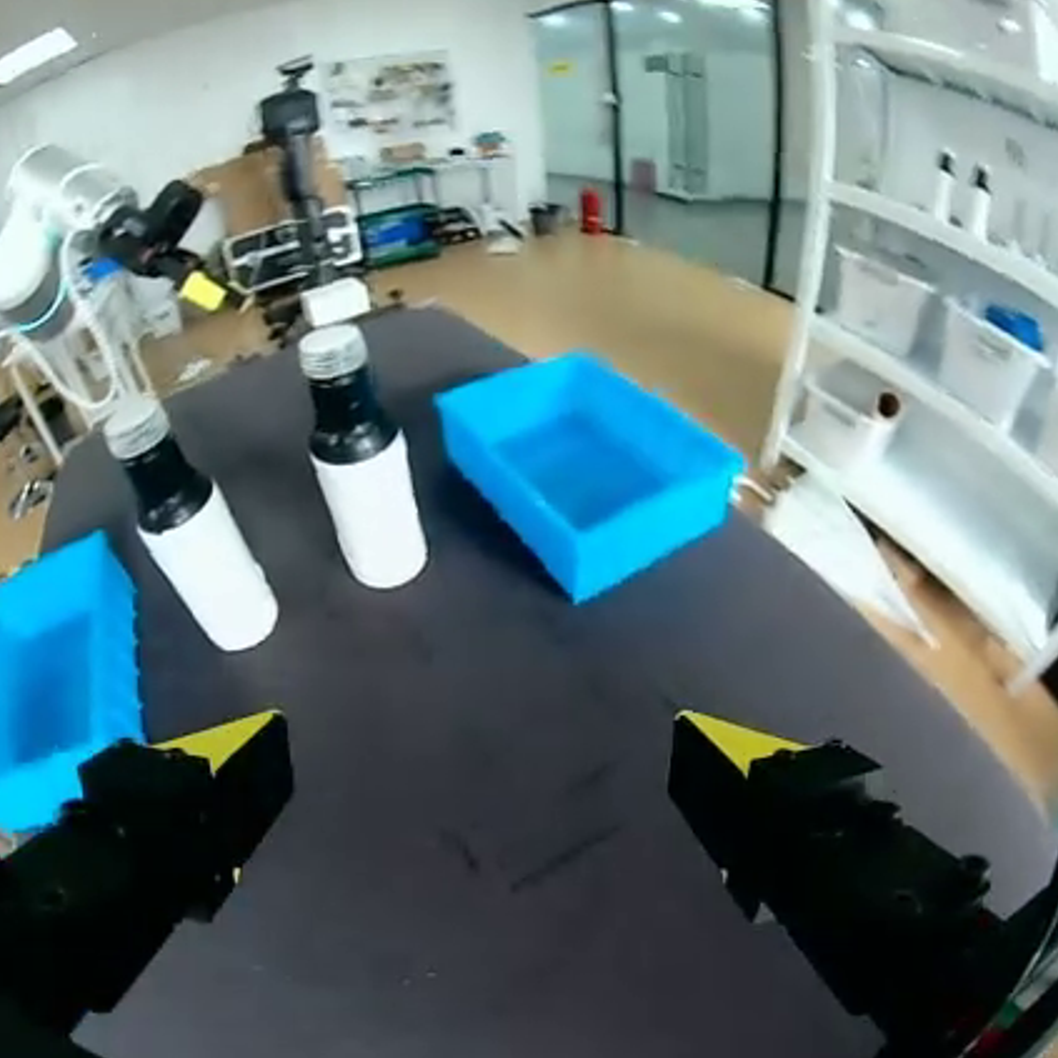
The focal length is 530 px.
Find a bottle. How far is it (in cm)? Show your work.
Location: (358, 446)
Edges: (313, 468), (406, 445)
Size in pixels = √((406 - 313)² + (468 - 445)²) = 96 px
Real size ≈ 6.4 cm
Depth = focal length · real size / size in pixels = 530 · 6.4 / 96 = 35.3 cm
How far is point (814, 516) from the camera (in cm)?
133.9
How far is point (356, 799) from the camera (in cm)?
28.7
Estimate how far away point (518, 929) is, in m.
0.23
